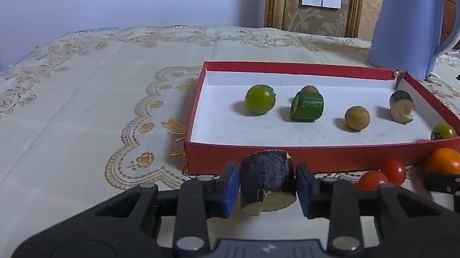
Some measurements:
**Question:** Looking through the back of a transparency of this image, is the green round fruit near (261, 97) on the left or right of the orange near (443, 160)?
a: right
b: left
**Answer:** a

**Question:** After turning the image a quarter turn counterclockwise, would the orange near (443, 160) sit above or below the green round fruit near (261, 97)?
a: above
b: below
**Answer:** a

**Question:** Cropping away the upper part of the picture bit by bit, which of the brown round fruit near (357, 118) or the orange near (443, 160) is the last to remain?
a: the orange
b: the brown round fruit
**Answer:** a

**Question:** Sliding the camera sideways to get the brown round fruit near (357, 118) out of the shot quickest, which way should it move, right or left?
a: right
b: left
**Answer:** b

